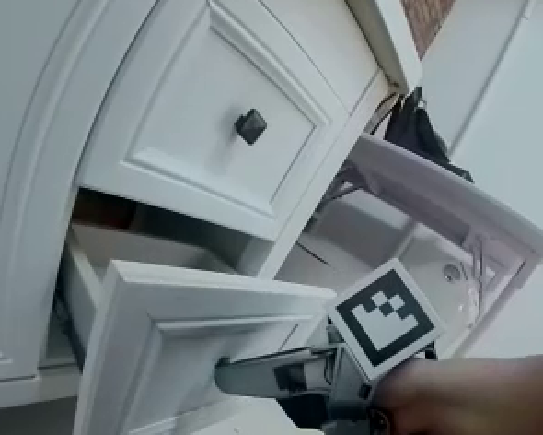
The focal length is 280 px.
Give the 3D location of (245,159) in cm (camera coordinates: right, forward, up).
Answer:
(-3.1, 35.0, 7.1)

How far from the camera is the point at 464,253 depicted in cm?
106.3

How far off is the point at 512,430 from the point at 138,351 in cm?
27.8

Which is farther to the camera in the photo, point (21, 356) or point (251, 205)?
point (251, 205)

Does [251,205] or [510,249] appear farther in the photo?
[510,249]

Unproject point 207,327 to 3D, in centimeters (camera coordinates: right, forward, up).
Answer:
(-4.9, 19.3, -8.0)

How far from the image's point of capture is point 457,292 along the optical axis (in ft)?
2.055

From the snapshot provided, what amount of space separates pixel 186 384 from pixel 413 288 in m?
0.206

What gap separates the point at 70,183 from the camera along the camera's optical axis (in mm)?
215

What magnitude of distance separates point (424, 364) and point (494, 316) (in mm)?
625

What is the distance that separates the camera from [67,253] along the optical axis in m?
0.248

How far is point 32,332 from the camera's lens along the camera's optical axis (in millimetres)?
215

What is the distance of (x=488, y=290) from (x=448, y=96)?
113.3 centimetres

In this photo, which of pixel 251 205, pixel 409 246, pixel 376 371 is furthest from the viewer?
pixel 409 246

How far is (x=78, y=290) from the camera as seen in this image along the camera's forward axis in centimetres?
23.1

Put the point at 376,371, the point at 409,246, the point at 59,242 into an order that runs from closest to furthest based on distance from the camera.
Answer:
the point at 376,371 < the point at 59,242 < the point at 409,246

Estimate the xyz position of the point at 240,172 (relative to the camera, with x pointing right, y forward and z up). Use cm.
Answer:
(-3.8, 35.3, 5.6)

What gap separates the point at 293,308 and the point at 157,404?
0.535 ft

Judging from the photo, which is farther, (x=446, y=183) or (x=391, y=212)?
(x=391, y=212)

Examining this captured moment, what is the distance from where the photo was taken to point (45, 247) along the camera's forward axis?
0.692ft

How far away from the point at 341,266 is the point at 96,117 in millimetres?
716

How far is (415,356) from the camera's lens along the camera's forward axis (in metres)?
0.179

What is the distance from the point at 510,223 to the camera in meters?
0.529
